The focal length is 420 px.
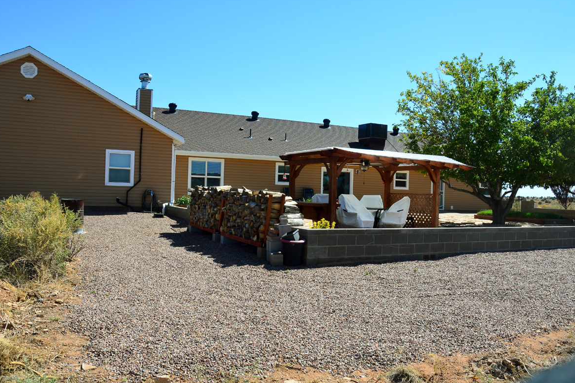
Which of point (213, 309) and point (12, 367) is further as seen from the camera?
point (213, 309)

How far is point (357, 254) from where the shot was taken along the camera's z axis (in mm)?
7740

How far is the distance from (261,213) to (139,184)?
814 cm

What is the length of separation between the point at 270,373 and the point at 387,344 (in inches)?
50.4

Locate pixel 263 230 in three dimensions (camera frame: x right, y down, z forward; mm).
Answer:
(-448, 738, 7886)

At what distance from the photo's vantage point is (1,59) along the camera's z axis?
13039 millimetres

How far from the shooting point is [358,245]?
7.75 metres

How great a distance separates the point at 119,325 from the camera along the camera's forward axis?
4.20 metres

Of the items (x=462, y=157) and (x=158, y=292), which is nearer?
(x=158, y=292)

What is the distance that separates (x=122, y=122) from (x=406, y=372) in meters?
13.6

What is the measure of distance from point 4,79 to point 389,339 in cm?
1465

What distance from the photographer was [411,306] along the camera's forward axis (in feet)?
17.1

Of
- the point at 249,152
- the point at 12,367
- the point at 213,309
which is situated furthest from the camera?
the point at 249,152

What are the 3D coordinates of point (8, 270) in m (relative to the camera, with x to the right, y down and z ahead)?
(-3.63, 1.03, 5.36)

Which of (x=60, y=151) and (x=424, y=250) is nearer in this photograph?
(x=424, y=250)

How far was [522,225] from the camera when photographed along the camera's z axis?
16108 mm

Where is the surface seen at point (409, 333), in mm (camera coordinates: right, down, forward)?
(1252, 1465, 4273)

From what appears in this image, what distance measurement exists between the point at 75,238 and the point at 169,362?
6350 millimetres

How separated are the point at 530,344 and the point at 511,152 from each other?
10871mm

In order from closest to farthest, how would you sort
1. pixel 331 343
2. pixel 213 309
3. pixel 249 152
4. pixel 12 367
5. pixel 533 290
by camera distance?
1. pixel 12 367
2. pixel 331 343
3. pixel 213 309
4. pixel 533 290
5. pixel 249 152

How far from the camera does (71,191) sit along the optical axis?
14.0 metres

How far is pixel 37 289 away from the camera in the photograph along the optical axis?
503 centimetres

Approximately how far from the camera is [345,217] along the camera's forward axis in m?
9.48
